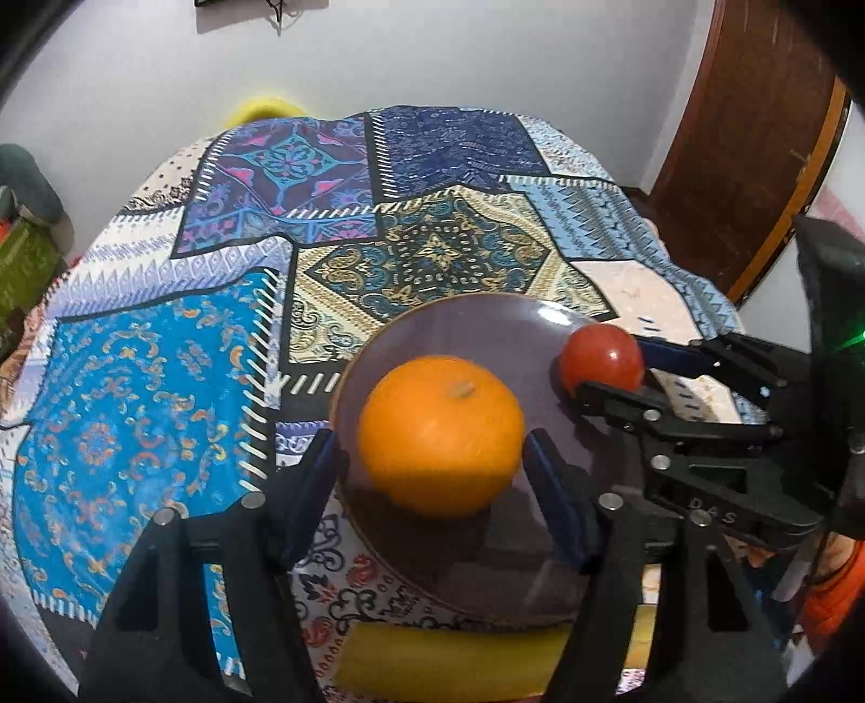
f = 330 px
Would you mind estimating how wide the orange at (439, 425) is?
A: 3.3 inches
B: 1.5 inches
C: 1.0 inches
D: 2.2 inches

D

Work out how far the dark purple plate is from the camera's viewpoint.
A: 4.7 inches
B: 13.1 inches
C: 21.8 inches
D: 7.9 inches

A

